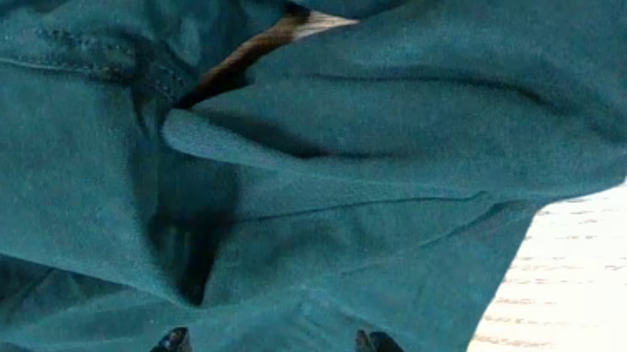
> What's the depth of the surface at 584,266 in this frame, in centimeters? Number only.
19.4
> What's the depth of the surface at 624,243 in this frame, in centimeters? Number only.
19.0
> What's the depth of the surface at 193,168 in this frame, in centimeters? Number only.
19.4
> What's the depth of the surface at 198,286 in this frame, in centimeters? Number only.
20.2
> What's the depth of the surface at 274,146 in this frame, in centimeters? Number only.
17.6
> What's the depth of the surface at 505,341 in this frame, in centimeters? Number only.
20.9
